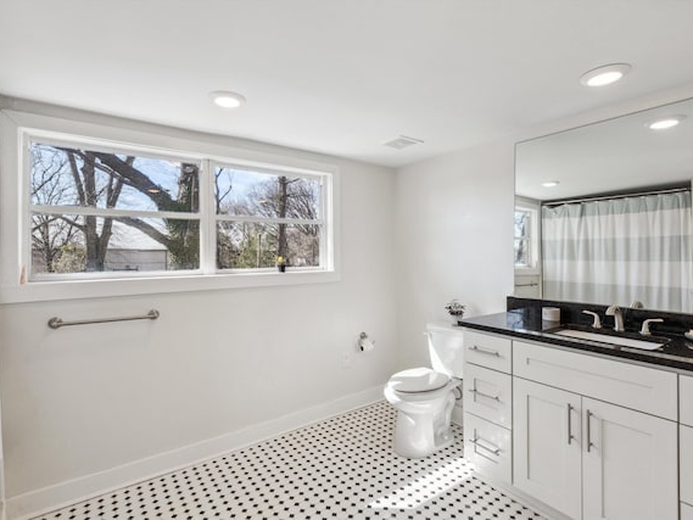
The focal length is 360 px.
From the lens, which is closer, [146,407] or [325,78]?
[325,78]

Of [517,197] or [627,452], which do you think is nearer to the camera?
[627,452]

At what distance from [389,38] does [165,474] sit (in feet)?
8.63

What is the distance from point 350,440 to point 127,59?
8.36 ft

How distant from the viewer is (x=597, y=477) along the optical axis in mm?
1561

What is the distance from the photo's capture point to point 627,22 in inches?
50.0

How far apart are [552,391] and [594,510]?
1.65 feet

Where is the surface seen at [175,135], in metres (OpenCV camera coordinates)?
(-1.09, -0.79, 2.29)

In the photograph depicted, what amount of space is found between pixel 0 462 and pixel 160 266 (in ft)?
3.87

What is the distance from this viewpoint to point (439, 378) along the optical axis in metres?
2.40

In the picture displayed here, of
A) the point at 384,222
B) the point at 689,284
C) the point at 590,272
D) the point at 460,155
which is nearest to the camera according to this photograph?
the point at 689,284

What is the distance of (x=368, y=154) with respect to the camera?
2.89 metres

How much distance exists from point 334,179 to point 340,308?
1081 millimetres

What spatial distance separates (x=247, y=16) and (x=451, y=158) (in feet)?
6.58

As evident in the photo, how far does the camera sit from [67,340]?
1953 mm

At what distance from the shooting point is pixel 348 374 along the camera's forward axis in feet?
10.1

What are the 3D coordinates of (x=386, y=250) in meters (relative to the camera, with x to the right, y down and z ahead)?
(0.37, -0.09, 3.35)

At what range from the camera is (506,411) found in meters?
1.91

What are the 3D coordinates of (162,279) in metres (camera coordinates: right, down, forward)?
(-1.14, 0.12, 2.22)

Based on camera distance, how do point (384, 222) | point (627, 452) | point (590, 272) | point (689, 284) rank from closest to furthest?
point (627, 452) < point (689, 284) < point (590, 272) < point (384, 222)

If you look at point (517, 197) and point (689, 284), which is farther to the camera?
point (517, 197)

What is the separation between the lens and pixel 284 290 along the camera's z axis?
2.73 m

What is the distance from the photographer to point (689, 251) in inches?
70.2
